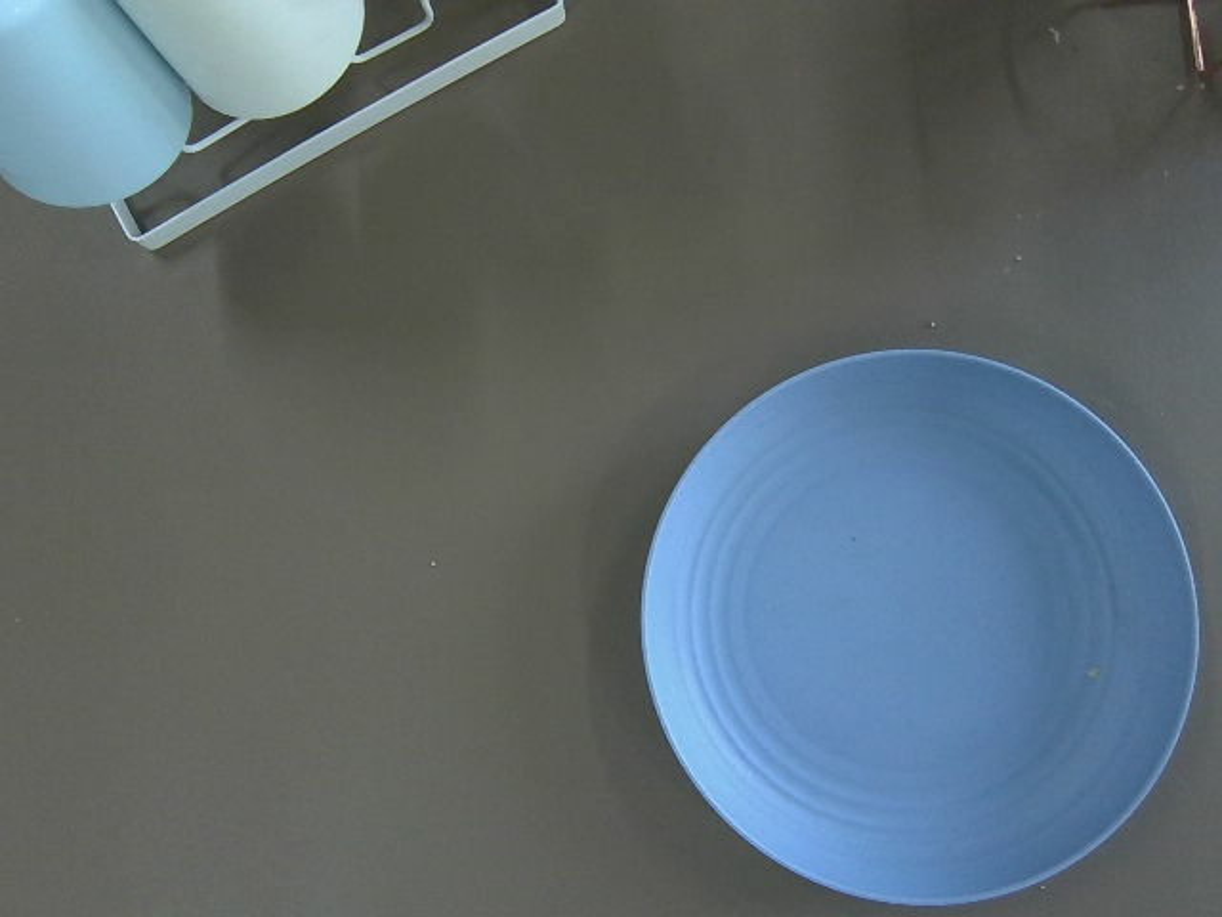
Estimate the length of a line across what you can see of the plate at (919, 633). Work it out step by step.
Physical size ≈ 22.8 cm
Edge pixels: (642, 627), (1198, 627)
Apparent size = 1198 - 642 = 556 px
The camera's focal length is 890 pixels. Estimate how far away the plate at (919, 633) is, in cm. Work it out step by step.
Distance = focal length * physical size / apparent size = 890 * 22.8 / 556 = 36.5 cm
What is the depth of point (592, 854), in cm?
39.1
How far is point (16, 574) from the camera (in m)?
0.418
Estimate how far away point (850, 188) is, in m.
0.408
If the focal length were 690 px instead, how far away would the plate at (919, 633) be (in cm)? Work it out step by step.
Distance = focal length * physical size / apparent size = 690 * 22.8 / 556 = 28.3 cm
